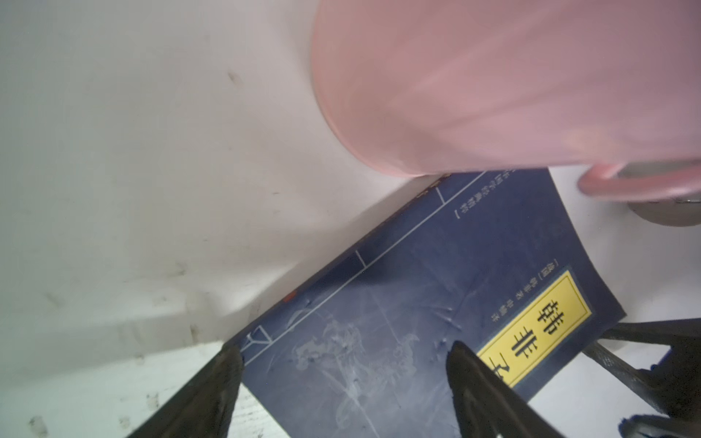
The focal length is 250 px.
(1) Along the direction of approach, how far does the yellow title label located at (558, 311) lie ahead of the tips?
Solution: Around 4 cm
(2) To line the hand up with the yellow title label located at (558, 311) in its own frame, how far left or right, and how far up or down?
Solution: Right: 12 cm, down: 2 cm
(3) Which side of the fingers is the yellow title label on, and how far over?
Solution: Right: 12 cm
